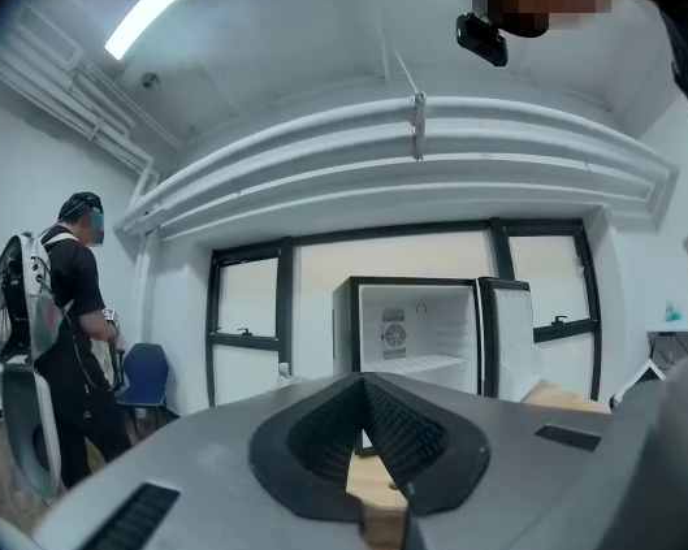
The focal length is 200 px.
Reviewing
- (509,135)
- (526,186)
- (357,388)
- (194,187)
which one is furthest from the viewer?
(194,187)

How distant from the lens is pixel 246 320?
5.480ft

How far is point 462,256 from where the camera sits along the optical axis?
128.8cm

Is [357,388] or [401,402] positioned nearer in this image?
[401,402]

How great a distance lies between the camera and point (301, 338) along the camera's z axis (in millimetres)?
1495

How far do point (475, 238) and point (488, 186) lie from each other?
0.404 meters

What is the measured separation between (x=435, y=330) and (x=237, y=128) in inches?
98.14

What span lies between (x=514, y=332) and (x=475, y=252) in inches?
34.90

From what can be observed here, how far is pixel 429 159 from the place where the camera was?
39.47 inches

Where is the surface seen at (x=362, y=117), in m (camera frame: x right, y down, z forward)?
(0.074, -0.718, 0.755)

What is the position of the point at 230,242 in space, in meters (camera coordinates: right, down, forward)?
(-1.071, -0.308, 1.724)

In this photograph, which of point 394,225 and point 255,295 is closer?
point 394,225

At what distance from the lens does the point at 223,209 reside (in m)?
1.538

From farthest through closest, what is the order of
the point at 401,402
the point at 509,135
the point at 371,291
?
the point at 509,135 > the point at 371,291 > the point at 401,402

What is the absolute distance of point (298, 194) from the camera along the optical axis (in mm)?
1371

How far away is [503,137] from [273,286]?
1895mm

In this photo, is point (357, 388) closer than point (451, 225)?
Yes

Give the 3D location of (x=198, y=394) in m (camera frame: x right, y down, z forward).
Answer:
(-1.385, 1.114, 1.453)

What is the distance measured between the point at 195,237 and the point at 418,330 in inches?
80.64

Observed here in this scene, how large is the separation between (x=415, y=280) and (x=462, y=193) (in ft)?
3.095

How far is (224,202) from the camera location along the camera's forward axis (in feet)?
4.708

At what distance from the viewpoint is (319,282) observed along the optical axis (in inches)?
60.79

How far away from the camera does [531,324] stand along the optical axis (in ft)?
1.991
